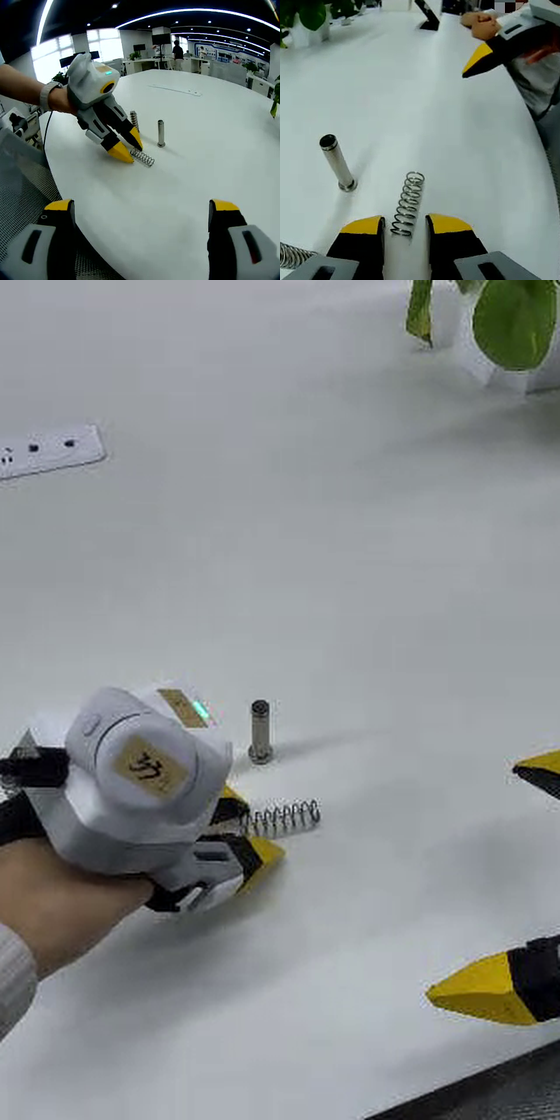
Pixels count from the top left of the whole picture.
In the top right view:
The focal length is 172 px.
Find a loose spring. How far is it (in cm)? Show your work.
Pixel: (409, 201)
Edges: (398, 200), (419, 207)
Size in the image = √((419 - 398)² + (207 - 200)²) = 22 px
True size ≈ 1.8 cm
Distance from the camera = focal length × true size / size in the image = 172 × 1.8 / 22 = 14.1 cm
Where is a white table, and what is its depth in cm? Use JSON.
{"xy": [460, 101], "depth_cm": 23.9}
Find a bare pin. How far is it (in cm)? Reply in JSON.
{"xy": [335, 162], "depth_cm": 11.2}
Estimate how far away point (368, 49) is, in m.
0.384
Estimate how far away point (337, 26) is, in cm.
64.6
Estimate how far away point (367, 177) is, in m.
0.152
